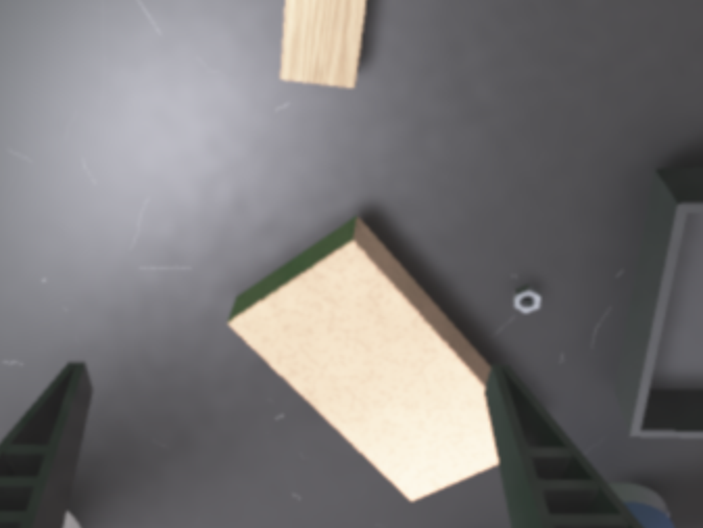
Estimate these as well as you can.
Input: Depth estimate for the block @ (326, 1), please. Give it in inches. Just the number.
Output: 12.4
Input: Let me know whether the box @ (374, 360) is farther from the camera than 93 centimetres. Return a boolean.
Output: False
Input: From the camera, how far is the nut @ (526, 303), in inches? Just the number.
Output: 16.1
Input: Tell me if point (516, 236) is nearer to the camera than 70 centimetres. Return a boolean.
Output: True
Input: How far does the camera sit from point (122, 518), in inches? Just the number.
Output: 21.5
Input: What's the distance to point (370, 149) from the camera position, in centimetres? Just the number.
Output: 36.9
